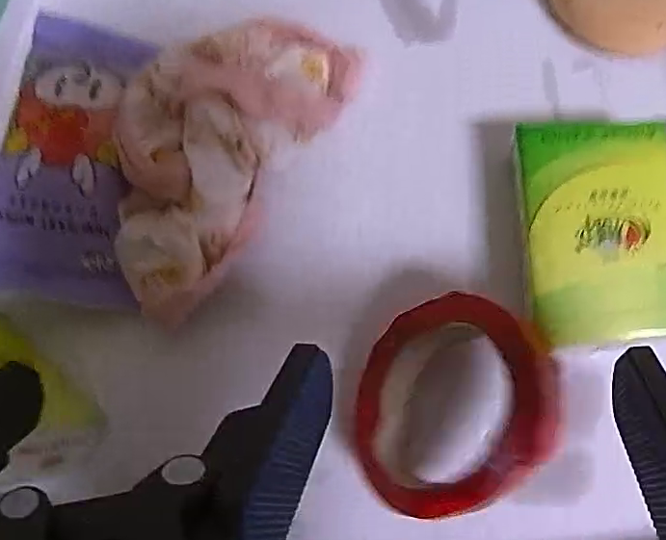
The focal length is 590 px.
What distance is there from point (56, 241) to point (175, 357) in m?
0.052

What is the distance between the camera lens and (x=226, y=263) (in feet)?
0.552

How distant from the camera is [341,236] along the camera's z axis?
180mm

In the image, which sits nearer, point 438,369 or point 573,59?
point 438,369

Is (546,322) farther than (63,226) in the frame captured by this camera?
No

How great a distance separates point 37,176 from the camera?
0.170 m

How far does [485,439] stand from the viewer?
13.5 centimetres

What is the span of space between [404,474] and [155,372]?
0.278ft

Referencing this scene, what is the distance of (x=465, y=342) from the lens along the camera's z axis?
0.464ft

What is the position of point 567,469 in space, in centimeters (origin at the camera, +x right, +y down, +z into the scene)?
(6.4, 5.9, 15.3)

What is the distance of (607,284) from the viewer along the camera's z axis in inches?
5.46

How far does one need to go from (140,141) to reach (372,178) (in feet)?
0.236

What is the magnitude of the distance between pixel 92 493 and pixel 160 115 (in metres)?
0.123

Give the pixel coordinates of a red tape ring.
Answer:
[457,403]

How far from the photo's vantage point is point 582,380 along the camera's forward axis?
157 mm

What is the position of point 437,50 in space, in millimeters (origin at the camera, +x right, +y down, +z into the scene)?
(34, -74, 188)

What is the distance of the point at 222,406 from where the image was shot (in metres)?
0.175

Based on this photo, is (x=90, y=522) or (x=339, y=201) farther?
(x=339, y=201)
